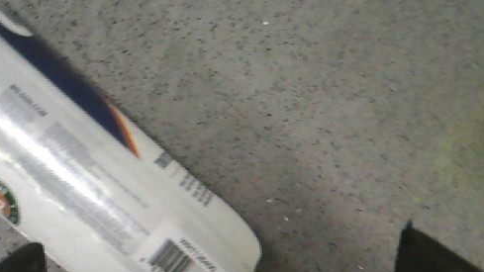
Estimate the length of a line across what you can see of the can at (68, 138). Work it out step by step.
Physical size ≈ 7.3 cm
Edges: (1, 215), (106, 96)
Size in the image = sqrt((106 - 1)^2 + (215 - 96)^2) = 159 px
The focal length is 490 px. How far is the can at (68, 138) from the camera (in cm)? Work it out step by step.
Distance from the camera = focal length * physical size / size in the image = 490 * 7.3 / 159 = 22.5 cm
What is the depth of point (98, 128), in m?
0.221
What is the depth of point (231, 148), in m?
0.307
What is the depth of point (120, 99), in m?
0.296
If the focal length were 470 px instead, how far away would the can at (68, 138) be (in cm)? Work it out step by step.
Distance from the camera = focal length * physical size / size in the image = 470 * 7.3 / 159 = 21.6 cm
